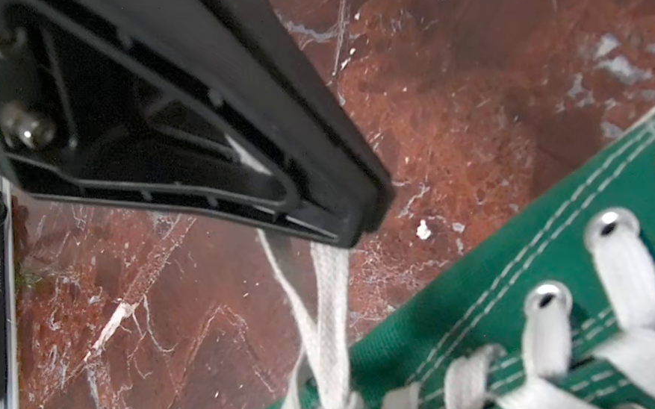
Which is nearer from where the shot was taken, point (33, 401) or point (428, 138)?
point (428, 138)

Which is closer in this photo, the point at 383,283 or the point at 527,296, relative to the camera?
the point at 527,296

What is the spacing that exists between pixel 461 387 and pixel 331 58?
16.4cm

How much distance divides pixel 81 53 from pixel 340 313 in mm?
66

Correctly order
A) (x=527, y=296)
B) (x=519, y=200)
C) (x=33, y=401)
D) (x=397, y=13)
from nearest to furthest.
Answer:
(x=527, y=296), (x=519, y=200), (x=397, y=13), (x=33, y=401)

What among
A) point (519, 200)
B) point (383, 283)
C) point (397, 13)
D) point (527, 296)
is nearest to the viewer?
point (527, 296)

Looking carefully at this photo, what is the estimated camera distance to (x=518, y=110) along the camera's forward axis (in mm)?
162

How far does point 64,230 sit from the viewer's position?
0.360m

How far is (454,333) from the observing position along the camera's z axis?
0.368 feet

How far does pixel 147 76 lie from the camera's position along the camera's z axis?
0.277 feet

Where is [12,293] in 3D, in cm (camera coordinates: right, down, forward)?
(-24.1, 6.6, 39.0)

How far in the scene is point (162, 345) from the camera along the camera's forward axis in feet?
0.806

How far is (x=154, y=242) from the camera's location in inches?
10.97

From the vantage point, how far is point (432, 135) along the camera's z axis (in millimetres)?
180

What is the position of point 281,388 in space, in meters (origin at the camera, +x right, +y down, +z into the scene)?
(-0.018, 0.067, 0.189)

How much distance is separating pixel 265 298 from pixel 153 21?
5.70 inches

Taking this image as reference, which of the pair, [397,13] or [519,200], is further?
[397,13]

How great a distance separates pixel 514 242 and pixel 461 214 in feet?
0.178

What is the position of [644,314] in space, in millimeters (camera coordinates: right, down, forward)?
(55, 18, 84)

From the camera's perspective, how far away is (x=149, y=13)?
0.260 feet

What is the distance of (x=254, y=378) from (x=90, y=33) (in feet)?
0.490

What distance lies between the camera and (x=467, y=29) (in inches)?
7.30
